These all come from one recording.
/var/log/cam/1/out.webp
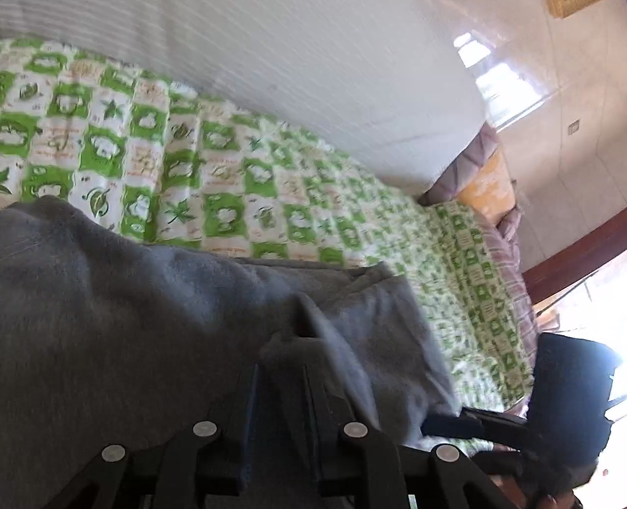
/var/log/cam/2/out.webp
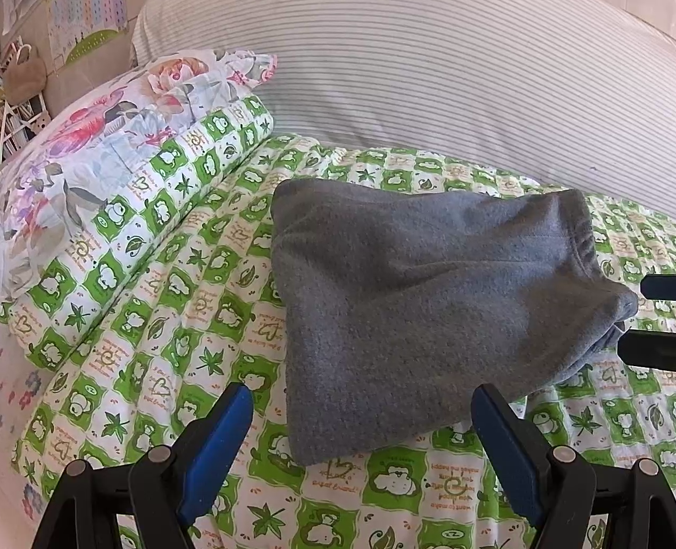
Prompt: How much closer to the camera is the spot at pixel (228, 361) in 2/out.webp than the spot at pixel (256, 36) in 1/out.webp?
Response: 3.9 cm

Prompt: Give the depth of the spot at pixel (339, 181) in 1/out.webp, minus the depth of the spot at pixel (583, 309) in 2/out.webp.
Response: 21.1 cm

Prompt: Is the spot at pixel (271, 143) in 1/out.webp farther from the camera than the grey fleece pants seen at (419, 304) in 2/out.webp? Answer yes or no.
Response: yes

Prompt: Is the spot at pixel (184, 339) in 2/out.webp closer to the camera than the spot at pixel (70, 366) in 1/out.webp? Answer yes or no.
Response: no

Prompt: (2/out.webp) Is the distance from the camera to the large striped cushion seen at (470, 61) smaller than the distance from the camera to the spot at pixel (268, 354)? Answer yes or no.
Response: no

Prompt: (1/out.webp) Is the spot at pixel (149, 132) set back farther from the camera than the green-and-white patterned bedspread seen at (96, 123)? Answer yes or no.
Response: yes

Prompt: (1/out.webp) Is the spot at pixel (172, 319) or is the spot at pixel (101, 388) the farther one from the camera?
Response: the spot at pixel (172, 319)

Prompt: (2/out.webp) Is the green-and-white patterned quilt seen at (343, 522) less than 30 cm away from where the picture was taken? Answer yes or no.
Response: yes

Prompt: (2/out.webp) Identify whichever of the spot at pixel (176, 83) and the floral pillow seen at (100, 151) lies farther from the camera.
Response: the spot at pixel (176, 83)

